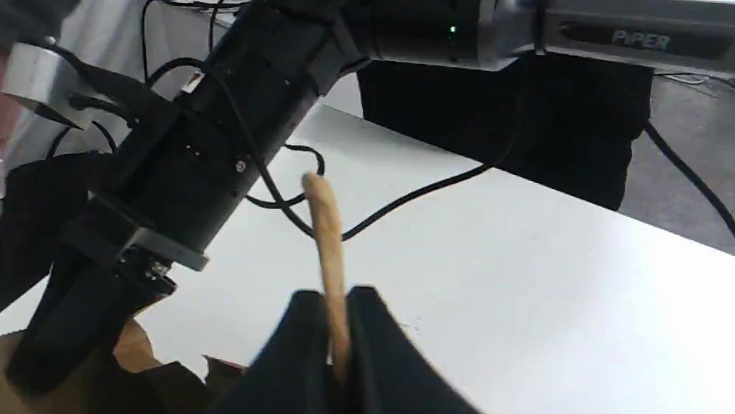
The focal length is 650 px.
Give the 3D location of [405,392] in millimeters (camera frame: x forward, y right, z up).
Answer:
(82, 5, -23)

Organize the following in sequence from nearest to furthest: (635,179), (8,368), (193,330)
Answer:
(8,368) → (193,330) → (635,179)

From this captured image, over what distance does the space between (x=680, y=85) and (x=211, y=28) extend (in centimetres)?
157.0

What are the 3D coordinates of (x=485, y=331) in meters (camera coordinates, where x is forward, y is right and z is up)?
(0.591, 0.103, -0.109)

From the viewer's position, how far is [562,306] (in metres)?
0.61

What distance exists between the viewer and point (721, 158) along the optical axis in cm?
193.2

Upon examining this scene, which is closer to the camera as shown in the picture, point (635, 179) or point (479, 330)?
point (479, 330)

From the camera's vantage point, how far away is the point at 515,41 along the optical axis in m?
0.30

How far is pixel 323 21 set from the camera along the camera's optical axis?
0.30 metres

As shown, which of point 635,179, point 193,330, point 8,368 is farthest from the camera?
point 635,179

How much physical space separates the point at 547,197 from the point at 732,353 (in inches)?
8.66

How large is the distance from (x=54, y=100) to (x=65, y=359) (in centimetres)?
11.6

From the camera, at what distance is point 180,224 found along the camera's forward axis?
292 millimetres

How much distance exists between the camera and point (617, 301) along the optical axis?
618mm

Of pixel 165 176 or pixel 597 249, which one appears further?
pixel 597 249

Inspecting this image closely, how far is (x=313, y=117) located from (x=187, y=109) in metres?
0.52

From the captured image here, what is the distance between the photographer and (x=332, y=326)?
10.4 centimetres

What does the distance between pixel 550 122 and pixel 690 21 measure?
51.2cm

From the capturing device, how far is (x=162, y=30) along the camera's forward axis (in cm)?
148.2

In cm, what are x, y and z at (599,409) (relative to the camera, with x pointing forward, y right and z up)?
(54.2, 18.3, -15.9)

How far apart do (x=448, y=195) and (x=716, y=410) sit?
305 mm

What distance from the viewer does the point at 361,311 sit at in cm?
10.7
